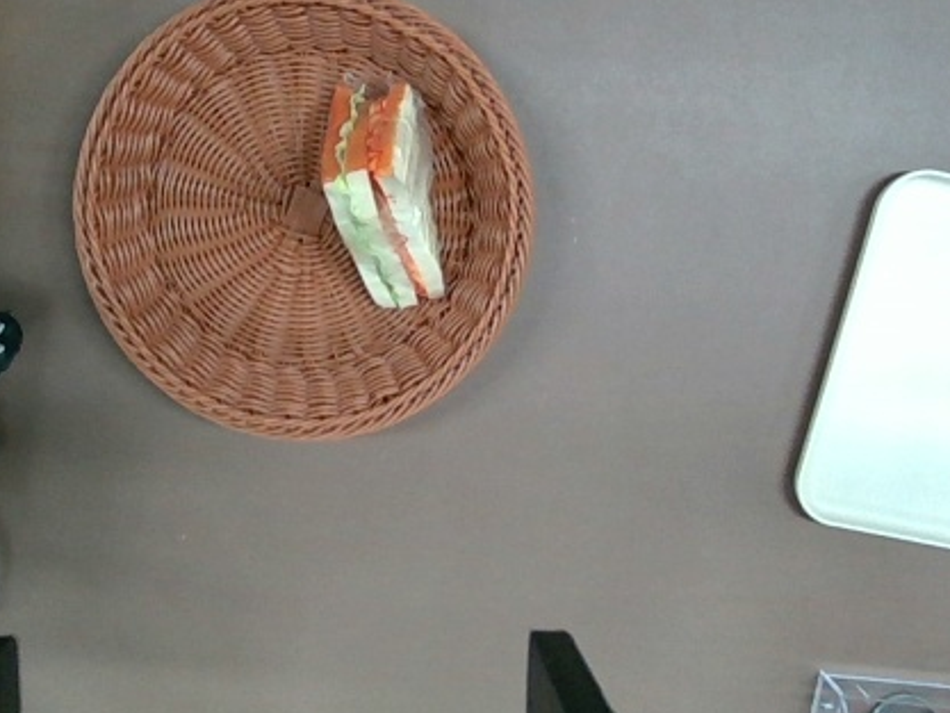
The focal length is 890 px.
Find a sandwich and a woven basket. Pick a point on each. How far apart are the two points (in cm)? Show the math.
Sandwich: at (379, 140), depth ≈ 50.7 cm
Woven basket: at (226, 290), depth ≈ 60.8 cm
Gap in the image plane ≈ 13.7 cm
Depth gap = 60.8 - 50.7 = 10.1 cm
Straight-line distance = √(gap in the image plane² + depth gap²) = √(13.7² + 10.1²) = 17.0 cm
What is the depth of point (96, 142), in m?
0.556
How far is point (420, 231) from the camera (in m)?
0.530
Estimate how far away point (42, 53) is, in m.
0.594
